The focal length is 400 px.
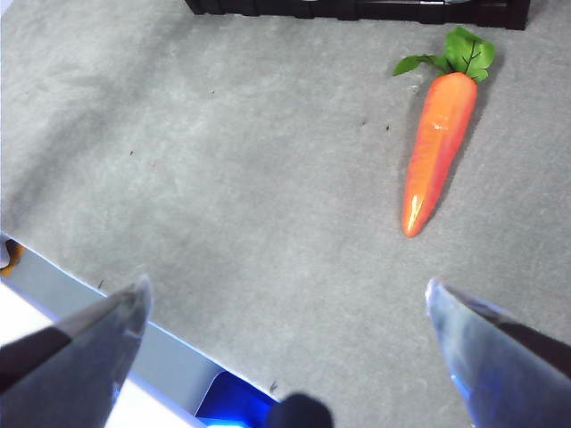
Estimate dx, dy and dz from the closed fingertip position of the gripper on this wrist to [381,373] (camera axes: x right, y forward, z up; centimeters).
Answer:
(6.6, 16.6, -9.4)

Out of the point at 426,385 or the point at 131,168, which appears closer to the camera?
the point at 426,385

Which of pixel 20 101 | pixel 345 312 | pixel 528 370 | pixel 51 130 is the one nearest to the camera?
pixel 528 370

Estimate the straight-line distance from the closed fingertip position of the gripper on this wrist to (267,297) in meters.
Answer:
0.225

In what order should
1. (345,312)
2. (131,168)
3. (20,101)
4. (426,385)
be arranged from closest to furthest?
(426,385) → (345,312) → (131,168) → (20,101)

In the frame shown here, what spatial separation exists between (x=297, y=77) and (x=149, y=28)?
260mm

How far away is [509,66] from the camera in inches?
14.03

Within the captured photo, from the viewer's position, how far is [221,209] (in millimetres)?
402

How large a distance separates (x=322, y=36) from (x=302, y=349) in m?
0.330

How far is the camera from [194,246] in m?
0.397

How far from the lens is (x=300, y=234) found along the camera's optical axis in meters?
0.364

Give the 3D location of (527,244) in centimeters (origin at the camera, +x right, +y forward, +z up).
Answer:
(17.3, 29.8, -2.4)

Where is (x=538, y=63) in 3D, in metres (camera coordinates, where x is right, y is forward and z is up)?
(0.212, 0.348, 0.129)

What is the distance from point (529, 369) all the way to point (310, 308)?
25.6 cm

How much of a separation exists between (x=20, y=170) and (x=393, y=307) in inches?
19.96

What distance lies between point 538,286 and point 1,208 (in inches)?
23.61

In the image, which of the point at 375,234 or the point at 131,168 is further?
the point at 131,168

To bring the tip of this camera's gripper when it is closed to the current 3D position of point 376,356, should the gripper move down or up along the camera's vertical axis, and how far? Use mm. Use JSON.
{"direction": "down", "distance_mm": 83}

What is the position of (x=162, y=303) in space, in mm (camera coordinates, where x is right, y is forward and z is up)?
(-124, 385, -87)

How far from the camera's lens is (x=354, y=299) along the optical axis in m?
0.326

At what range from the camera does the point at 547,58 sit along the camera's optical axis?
34.7 centimetres

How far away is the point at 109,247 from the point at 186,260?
10.1 cm

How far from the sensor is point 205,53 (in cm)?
50.0

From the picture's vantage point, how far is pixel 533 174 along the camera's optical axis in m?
0.315

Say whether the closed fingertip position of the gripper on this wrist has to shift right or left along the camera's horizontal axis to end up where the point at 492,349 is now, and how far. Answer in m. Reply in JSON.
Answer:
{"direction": "right", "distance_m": 0.049}

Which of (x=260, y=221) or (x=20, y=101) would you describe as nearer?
(x=260, y=221)

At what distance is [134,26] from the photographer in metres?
0.572
